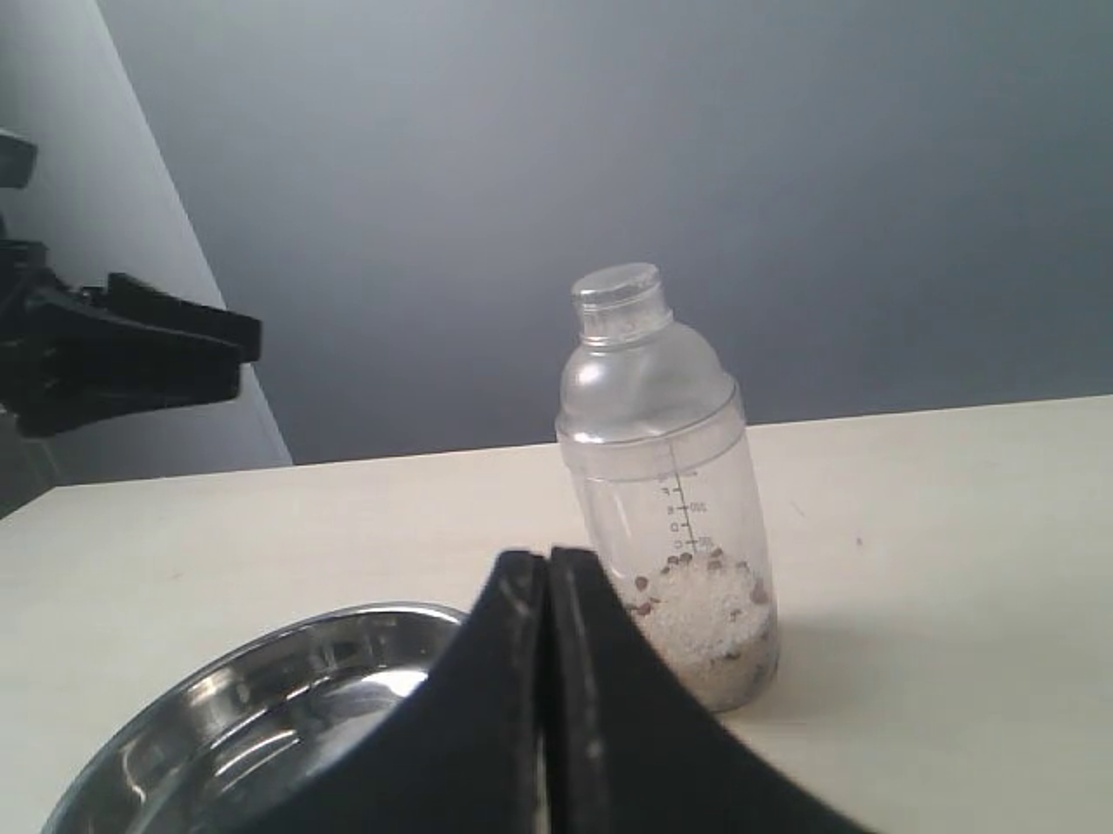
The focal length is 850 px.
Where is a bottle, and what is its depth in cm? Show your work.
Pixel: (651, 424)
Edges: (581, 507), (751, 471)
Apparent size = sqrt((751 - 581)**2 + (507 - 471)**2) = 174 px
Actual size ~ 7.2 cm
Distance from the camera = focal length * actual size / apparent size = 850 * 7.2 / 174 = 35.2 cm
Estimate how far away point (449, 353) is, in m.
0.94
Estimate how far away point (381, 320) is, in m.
0.95
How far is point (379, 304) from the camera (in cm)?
93.8
